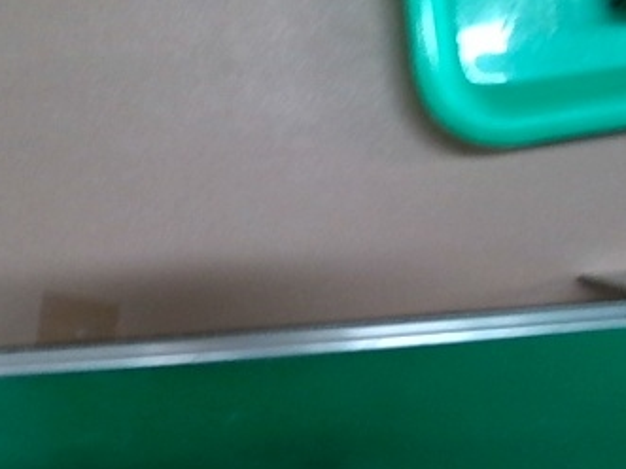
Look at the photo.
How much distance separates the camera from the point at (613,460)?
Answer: 0.212 meters
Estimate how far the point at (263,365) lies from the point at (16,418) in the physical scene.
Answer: 0.071 meters
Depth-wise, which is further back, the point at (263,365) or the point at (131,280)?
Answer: The point at (131,280)
